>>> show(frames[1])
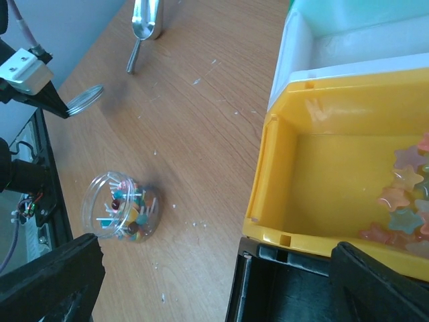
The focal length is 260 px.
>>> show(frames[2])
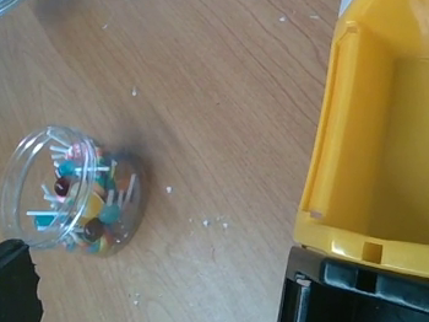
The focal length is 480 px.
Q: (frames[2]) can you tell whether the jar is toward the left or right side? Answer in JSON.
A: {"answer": "left"}
